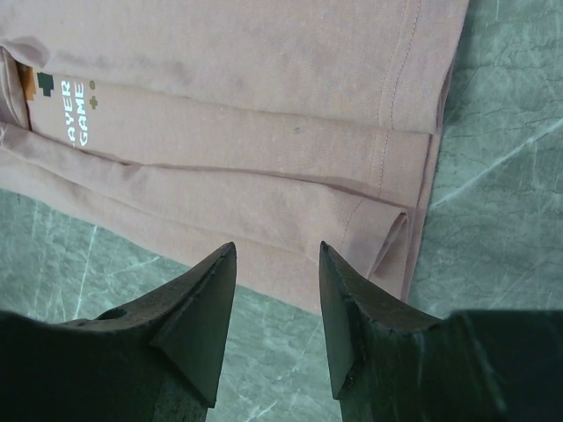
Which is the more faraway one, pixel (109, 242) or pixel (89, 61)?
pixel (109, 242)
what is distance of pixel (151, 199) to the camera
25.4 centimeters
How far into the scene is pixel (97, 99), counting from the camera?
28.6 centimeters
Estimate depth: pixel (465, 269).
16.9 centimeters
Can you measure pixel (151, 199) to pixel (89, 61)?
12.4 centimeters
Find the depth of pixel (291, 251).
21.6 centimeters
